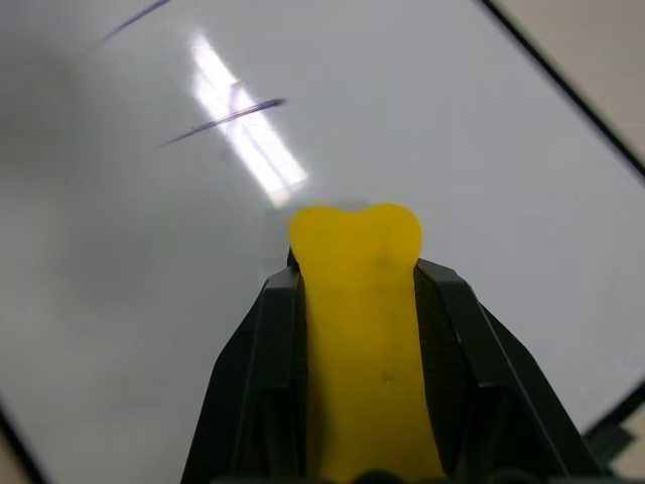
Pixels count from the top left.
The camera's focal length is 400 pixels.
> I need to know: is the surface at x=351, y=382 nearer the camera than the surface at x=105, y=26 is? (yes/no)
yes
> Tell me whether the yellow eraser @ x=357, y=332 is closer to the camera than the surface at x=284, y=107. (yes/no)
yes
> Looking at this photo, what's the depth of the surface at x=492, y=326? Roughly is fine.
70 millimeters
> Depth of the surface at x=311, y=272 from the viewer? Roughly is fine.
91 millimeters
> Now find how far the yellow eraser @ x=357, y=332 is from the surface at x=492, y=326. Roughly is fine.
28 millimeters
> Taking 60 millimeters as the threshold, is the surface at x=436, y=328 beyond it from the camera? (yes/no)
yes
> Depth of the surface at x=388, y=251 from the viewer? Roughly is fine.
94 millimeters
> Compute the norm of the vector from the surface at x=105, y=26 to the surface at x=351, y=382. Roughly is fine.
149 millimeters
